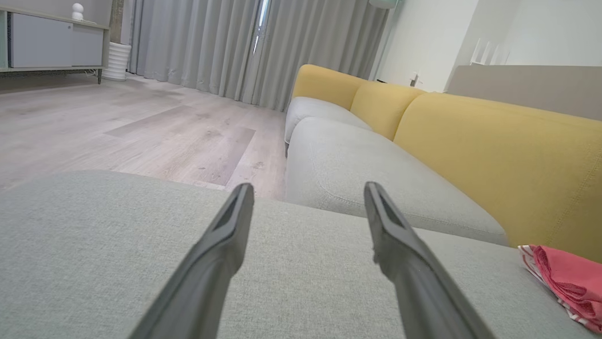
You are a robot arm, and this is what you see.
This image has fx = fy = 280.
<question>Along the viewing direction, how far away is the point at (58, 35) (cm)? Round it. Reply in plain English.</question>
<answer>The estimated depth of the point at (58, 35) from the camera is 187 cm.</answer>
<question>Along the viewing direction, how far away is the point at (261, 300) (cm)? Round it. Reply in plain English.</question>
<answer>The estimated depth of the point at (261, 300) from the camera is 25 cm.</answer>
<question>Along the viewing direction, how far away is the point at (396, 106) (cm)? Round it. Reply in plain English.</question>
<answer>The estimated depth of the point at (396, 106) from the camera is 174 cm.</answer>
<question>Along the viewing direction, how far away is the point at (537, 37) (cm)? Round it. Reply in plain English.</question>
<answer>The estimated depth of the point at (537, 37) from the camera is 149 cm.</answer>
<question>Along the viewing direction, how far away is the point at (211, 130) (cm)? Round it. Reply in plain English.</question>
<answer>The estimated depth of the point at (211, 130) from the camera is 203 cm.</answer>
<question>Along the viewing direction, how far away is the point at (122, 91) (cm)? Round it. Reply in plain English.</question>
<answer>The estimated depth of the point at (122, 91) from the camera is 244 cm.</answer>
